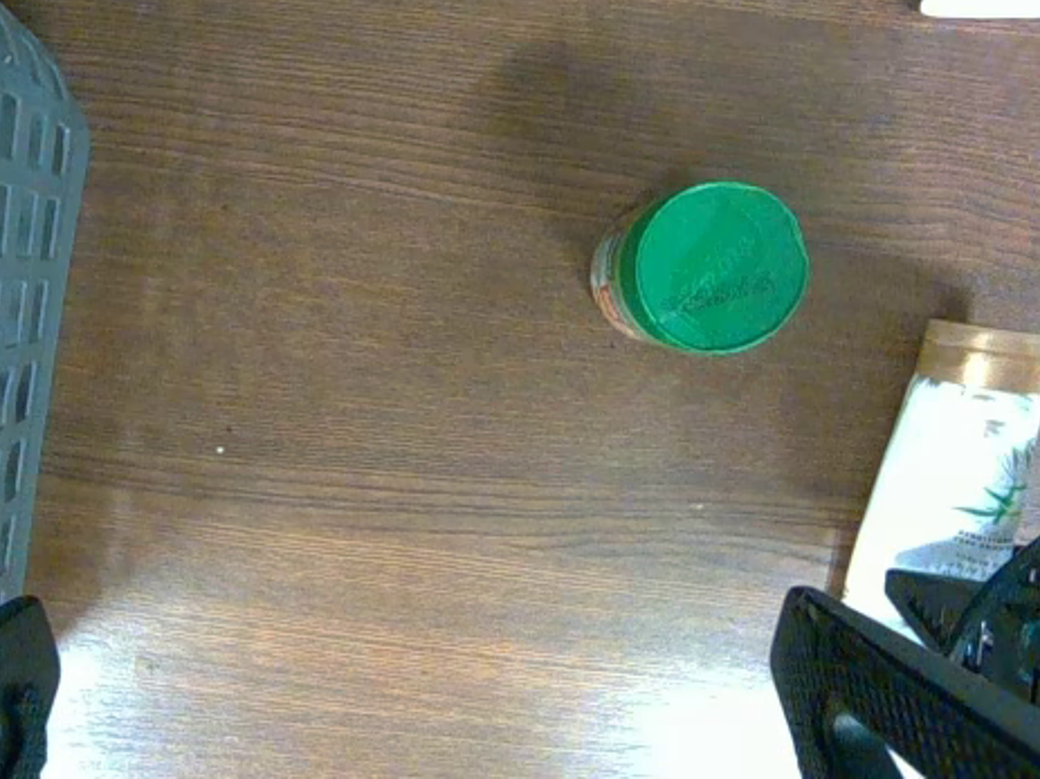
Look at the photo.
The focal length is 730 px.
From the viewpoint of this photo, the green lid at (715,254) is 27.7cm away.
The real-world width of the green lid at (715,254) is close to 6.9cm.
